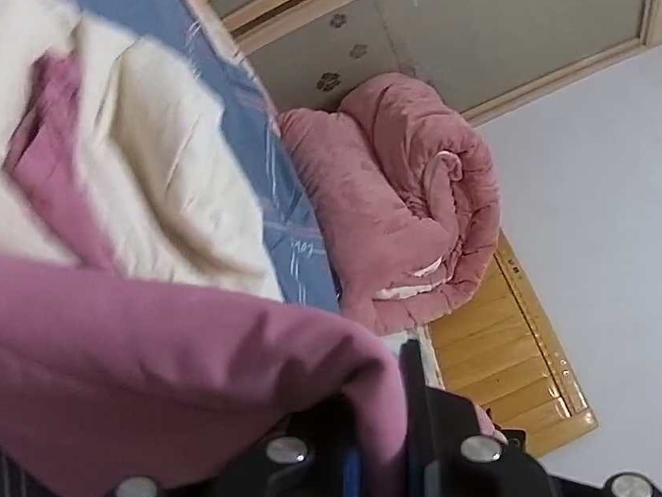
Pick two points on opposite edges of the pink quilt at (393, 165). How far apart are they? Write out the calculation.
Actual span ≈ 69.9 cm
Edges: (365, 83), (444, 315)
Span in the image = √((444 - 365)² + (315 - 83)²) = 245 px
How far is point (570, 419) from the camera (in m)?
1.322
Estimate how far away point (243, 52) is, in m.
1.241
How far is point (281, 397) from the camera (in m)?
0.095
